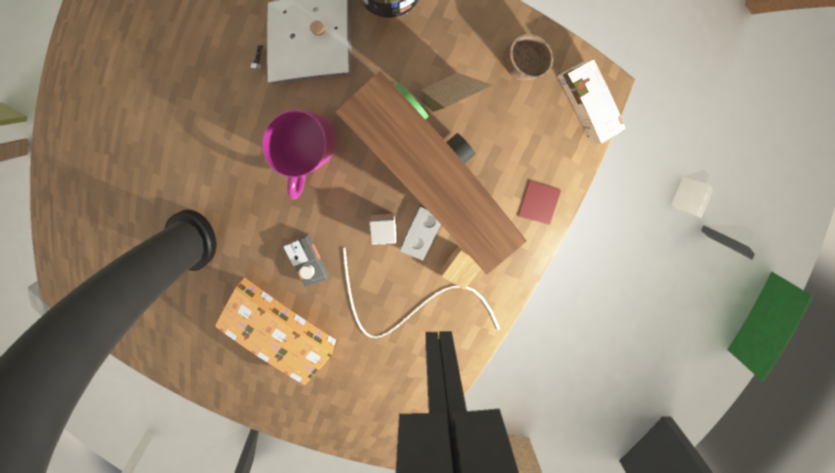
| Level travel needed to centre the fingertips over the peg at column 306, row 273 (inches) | 6 |
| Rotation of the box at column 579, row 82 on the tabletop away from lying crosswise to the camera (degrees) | 57 |
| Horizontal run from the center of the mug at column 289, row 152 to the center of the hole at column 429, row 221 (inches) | 7 |
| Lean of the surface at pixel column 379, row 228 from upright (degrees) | 90 |
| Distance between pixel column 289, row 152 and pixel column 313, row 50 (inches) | 5 |
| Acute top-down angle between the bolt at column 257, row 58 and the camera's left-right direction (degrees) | 76 |
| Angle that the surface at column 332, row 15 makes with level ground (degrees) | 0 |
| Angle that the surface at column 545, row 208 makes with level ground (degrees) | 0 |
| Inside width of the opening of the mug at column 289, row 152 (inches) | 3 |
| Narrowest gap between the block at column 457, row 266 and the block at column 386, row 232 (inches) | 3 |
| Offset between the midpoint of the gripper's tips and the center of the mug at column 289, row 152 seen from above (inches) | 6 |
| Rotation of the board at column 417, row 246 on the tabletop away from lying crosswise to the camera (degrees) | 66 |
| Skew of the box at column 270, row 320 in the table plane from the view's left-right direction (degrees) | 40 |
